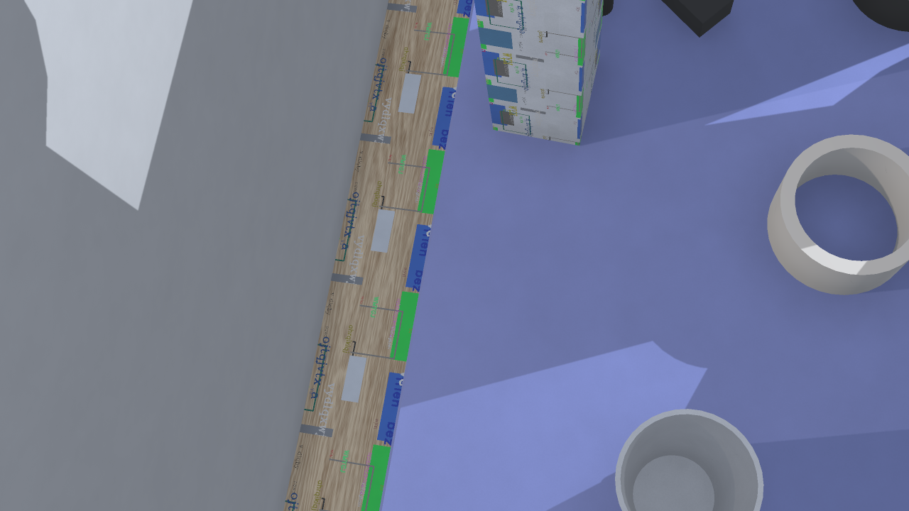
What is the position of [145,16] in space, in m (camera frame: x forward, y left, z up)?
(0.921, 0.255, 0.197)

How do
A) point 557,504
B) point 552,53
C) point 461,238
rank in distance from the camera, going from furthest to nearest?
point 461,238 → point 557,504 → point 552,53

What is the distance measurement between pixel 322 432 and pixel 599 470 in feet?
3.05

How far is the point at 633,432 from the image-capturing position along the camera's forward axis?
2.074ft

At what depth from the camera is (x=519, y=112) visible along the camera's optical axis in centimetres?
75.5

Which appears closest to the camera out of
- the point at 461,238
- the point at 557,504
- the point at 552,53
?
the point at 552,53

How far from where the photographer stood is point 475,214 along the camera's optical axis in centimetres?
77.9

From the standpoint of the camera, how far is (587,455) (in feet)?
2.37

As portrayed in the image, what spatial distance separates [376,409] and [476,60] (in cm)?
87.7

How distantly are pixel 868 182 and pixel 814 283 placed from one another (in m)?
0.09

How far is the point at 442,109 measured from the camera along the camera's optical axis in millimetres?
1728

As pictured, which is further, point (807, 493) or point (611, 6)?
point (611, 6)

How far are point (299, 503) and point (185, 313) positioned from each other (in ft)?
1.82

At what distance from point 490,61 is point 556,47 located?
53 mm

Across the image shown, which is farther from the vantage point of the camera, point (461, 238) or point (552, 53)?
point (461, 238)

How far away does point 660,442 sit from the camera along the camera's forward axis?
0.68m

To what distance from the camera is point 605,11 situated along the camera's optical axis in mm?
807

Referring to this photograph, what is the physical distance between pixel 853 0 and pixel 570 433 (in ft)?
1.22

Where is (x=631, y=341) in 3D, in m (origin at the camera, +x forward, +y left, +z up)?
(0.742, -0.118, -0.057)

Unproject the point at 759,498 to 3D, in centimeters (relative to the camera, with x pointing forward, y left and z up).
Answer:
(61.6, -16.8, -13.4)

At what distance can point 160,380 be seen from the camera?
106.0 centimetres

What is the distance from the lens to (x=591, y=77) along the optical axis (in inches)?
30.04
